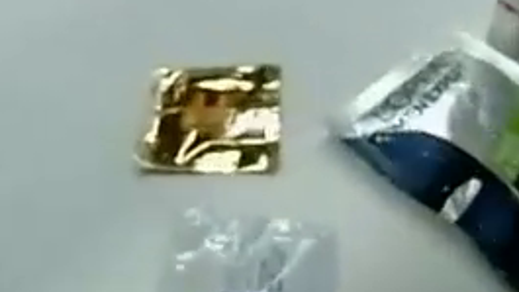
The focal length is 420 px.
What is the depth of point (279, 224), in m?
0.160
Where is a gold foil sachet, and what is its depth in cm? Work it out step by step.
Position in the image: (216, 114)
Opposite edges: (151, 119), (279, 119)
Size in the image = 279 - 151 = 128 px
Physical size: about 6.0 cm
Distance = focal length * physical size / size in the image = 420 * 6.0 / 128 = 19.7 cm
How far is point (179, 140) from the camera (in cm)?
18.5
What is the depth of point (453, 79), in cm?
19.9
